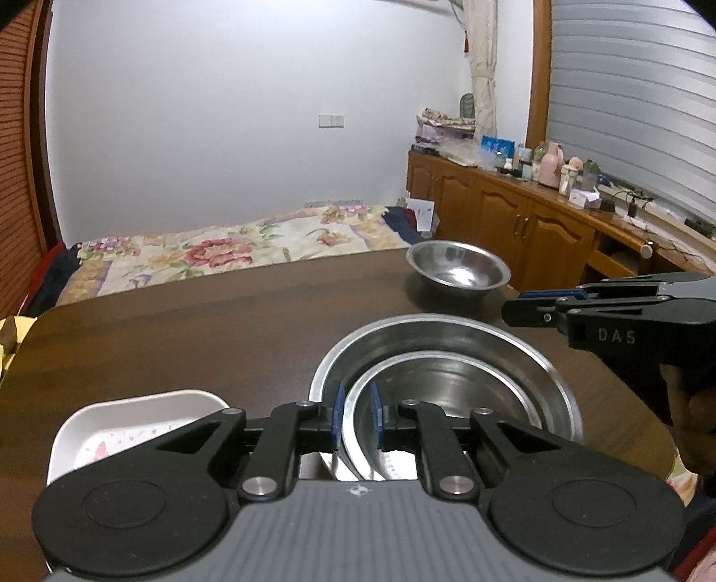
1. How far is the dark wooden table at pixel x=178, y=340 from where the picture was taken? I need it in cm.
30.5 cm
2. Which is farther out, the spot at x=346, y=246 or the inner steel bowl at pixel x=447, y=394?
the spot at x=346, y=246
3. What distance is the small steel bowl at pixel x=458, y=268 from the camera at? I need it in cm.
45.1 cm
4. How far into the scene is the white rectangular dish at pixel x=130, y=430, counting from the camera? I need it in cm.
19.2 cm
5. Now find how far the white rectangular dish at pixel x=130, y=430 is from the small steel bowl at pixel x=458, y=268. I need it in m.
0.429 m
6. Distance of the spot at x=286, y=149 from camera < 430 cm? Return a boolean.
true
